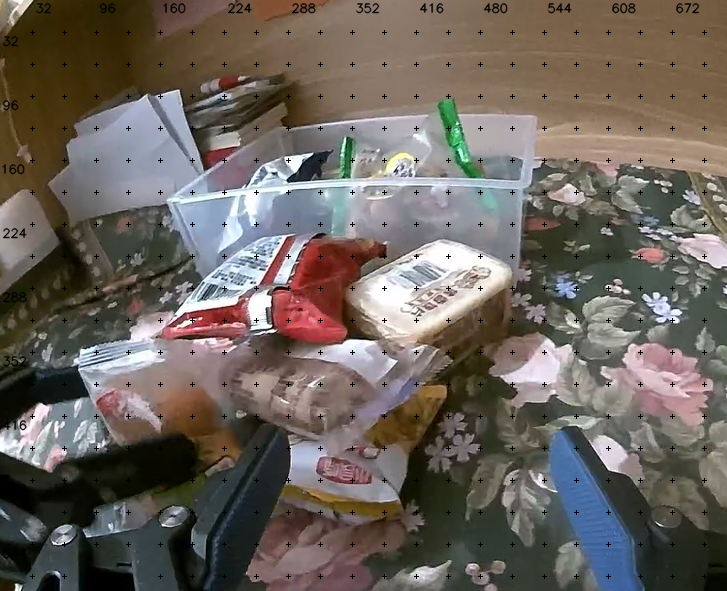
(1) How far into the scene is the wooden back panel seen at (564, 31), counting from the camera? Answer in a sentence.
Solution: The estimated depth of the wooden back panel seen at (564, 31) from the camera is 30 centimeters.
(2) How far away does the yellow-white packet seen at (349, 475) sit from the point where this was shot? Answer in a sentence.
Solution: From the lens, the yellow-white packet seen at (349, 475) is about 13 centimeters away.
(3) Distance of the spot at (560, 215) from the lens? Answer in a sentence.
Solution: The spot at (560, 215) has a depth from the camera of 29 centimeters.
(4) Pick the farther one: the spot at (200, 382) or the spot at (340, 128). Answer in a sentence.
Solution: Measured from the camera, the farther of the spot at (200, 382) and the spot at (340, 128) is the spot at (340, 128).
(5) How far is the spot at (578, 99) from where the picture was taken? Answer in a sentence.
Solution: The distance from the camera to the spot at (578, 99) comes out to 33 centimeters.
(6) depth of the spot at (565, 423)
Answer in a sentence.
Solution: Along the camera's viewing axis, the spot at (565, 423) is 15 centimeters out.
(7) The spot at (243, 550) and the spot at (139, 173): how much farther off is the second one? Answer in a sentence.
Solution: Relative to the camera, the spot at (139, 173) is deeper than the spot at (243, 550) by 35 centimeters.
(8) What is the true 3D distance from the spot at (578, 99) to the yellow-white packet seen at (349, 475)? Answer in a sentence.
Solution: The estimated distance from the yellow-white packet seen at (349, 475) to the spot at (578, 99) is 39 centimeters.
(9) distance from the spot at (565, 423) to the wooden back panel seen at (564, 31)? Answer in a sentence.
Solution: The estimated distance from the wooden back panel seen at (564, 31) to the spot at (565, 423) is 35 centimeters.
